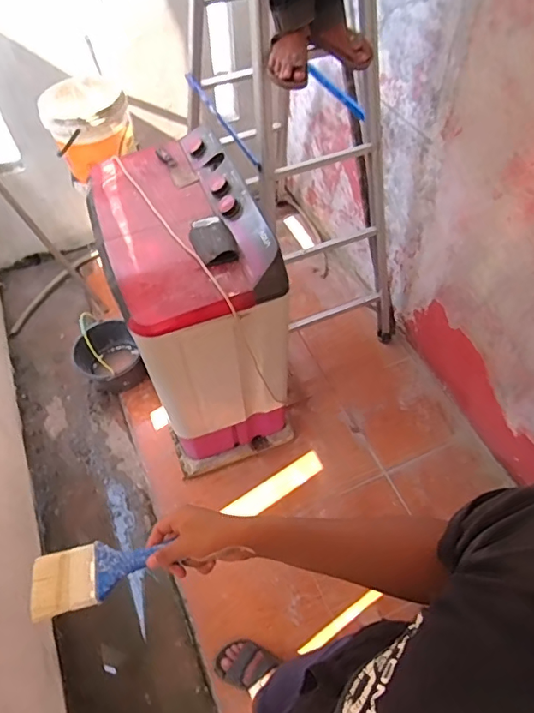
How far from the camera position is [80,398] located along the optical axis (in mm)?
1978

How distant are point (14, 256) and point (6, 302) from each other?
236 millimetres

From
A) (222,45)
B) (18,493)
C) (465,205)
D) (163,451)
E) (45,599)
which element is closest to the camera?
(45,599)

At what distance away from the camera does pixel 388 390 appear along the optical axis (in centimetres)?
204.2

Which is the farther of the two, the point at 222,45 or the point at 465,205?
the point at 222,45

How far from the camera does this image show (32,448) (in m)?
1.805

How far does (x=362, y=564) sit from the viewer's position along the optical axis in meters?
0.559

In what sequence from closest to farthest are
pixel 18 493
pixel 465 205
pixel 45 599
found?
1. pixel 45 599
2. pixel 465 205
3. pixel 18 493

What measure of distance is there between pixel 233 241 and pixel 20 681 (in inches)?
46.21

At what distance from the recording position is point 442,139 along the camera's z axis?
1430 millimetres

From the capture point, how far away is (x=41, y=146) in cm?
205.2

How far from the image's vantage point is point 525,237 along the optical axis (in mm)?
1283

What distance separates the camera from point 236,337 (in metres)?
1.237

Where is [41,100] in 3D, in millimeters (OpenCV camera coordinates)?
(-859, -973, 1850)

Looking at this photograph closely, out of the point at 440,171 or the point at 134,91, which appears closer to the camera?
the point at 440,171

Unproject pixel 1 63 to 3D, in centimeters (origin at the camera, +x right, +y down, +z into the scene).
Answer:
(-97.1, -106.8, 177.5)

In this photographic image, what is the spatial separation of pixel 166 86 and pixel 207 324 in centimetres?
143.9

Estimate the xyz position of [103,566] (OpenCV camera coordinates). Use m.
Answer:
(-0.206, 0.265, 0.612)

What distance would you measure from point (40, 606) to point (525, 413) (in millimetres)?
1428

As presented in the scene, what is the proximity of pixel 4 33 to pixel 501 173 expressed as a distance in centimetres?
172.3

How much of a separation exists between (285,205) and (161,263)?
1.601m

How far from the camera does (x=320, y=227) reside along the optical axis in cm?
247.3

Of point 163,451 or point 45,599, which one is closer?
point 45,599
